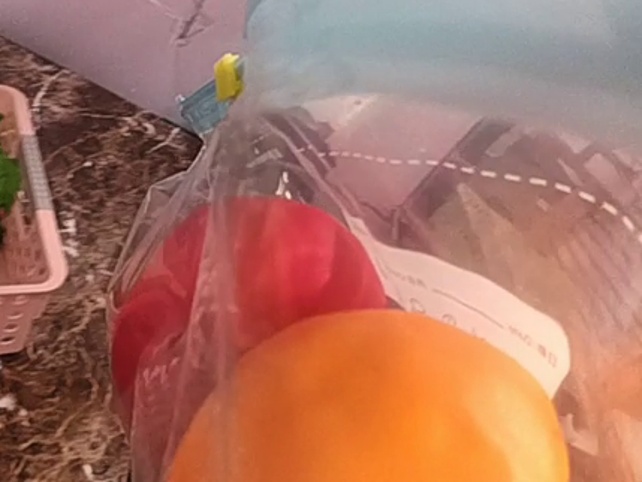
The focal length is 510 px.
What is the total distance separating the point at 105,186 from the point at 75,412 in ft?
0.802

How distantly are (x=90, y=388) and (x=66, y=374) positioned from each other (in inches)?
0.76

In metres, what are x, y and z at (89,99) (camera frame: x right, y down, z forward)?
(-0.274, -0.173, 0.556)

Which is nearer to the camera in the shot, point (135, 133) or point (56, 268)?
point (56, 268)

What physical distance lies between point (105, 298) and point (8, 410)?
129mm

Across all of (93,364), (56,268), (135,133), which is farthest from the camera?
(135,133)

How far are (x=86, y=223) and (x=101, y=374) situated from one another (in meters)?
0.152

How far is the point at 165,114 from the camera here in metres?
0.693

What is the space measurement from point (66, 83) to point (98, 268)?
0.293m

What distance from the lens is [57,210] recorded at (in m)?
0.410

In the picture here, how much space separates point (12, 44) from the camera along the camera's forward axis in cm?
54.1

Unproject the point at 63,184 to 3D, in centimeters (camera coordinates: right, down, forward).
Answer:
(-23.8, -5.6, 43.6)

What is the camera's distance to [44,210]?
11.52 inches

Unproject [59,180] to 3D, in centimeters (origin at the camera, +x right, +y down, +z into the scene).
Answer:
(-24.3, -6.1, 43.5)

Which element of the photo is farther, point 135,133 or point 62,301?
point 135,133

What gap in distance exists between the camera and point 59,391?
0.986 ft

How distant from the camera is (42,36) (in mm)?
605

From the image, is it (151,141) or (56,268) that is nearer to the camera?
(56,268)

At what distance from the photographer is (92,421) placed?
0.988 ft

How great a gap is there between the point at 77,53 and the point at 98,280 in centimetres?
41.0

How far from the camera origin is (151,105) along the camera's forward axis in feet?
2.247

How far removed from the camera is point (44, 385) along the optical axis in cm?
29.7

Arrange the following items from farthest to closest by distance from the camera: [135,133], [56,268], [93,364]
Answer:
[135,133] → [93,364] → [56,268]
